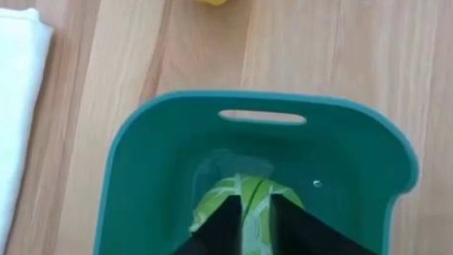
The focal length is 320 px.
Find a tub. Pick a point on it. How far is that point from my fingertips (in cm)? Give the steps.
Where the fingertips would meet: at (253, 207), depth ≈ 10.9 cm
Tub: at (144, 162), depth ≈ 12.7 cm
Forward = object depth - fingertip depth = 12.7 - 10.9 = 1.8 cm
Right of the fingertips ≈ -4.2 cm
Down from the fingertips ≈ -1.5 cm
Distance = sqrt(forward^2 + right^2 + down^2) = sqrt(1.8^2 + (-4.2)^2 + (-1.5)^2) = 4.8 cm
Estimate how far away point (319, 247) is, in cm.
6.6
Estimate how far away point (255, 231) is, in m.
0.113
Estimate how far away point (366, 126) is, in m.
0.105
